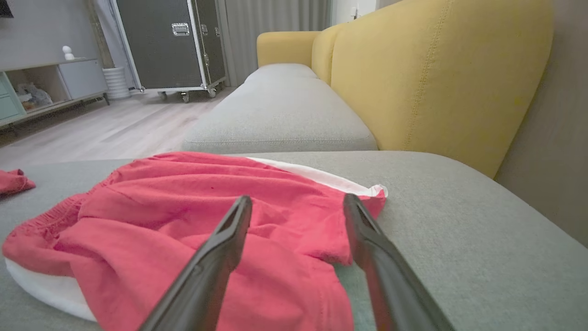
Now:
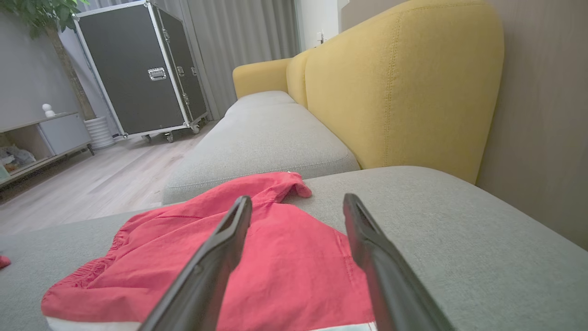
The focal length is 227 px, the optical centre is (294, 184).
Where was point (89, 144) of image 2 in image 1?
[105, 93]
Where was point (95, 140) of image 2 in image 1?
[112, 90]
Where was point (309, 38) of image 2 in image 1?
[342, 13]
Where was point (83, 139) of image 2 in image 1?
[100, 87]
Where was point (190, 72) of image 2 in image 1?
[214, 33]
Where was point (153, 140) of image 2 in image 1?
[169, 98]
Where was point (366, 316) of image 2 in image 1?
hidden
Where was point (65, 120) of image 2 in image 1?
[84, 65]
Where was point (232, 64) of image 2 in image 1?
[258, 30]
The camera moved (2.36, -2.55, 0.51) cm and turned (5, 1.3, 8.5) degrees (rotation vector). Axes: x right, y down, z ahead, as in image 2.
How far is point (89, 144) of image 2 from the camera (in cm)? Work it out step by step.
Match in image 1: (105, 93)
Lens distortion: too large to triangulate
Estimated depth ≈ 245.0 cm
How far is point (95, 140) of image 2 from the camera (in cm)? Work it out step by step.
Match in image 1: (112, 90)
Lens distortion: too large to triangulate
Estimated depth ≈ 262.2 cm
